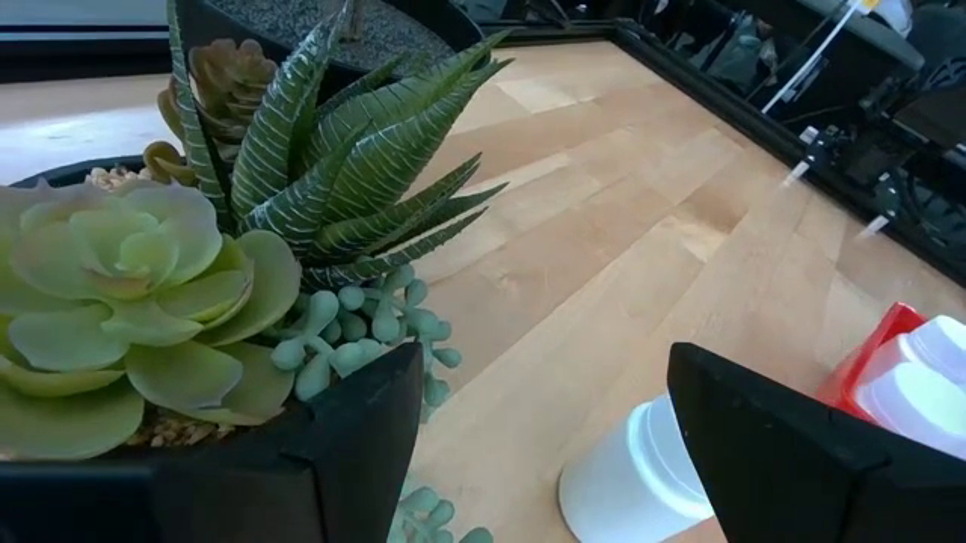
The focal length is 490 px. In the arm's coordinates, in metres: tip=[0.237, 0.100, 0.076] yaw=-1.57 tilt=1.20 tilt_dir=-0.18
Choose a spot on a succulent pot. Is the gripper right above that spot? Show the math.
Succulent pot: pixel (136, 287)
Where the gripper would land: (420, 493)
Error right in the picture ~ -0.083 m
Error up in the picture ~ 0.004 m
Picture right, in the arm's axes = (cos(yaw), sin(yaw)) = (cos(-1.57), sin(-1.57)) = (0.001, -1.000)
Picture up, in the arm's axes = (-sin(yaw), cos(yaw)) = (1.000, 0.001)
Move = error right * picture right + error up * picture up = -0.083 * (0.001, -1.000) + 0.004 * (1.000, 0.001) = (0.004, 0.083) m
Goal = tip + move = (0.237, 0.100) + (0.004, 0.083) = (0.241, 0.183) m
Length of the move = sqrt(0.004**2 + 0.083**2) = 0.083 m
Lined up (within 0.02 m)? 0.083 >= 0.02, so no
